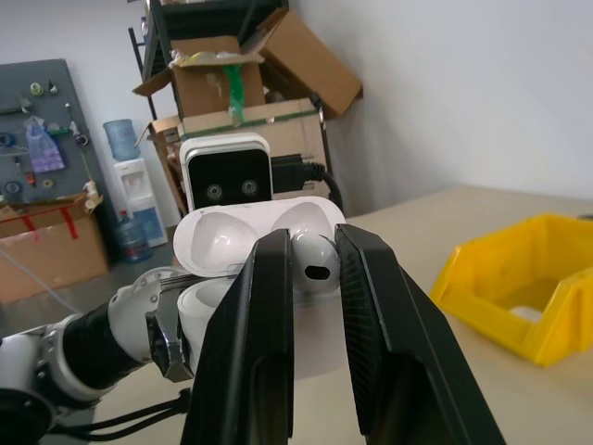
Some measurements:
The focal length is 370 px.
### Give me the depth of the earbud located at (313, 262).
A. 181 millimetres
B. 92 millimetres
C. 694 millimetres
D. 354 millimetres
B

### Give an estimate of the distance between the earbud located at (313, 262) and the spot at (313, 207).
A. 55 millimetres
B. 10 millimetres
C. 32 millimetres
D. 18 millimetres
C

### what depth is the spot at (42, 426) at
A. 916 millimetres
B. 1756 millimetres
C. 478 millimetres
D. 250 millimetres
D

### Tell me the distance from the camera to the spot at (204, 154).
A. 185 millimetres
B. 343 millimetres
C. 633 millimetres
A

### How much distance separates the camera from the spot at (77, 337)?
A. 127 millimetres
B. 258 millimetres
B

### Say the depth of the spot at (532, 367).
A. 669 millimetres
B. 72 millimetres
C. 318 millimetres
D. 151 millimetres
C

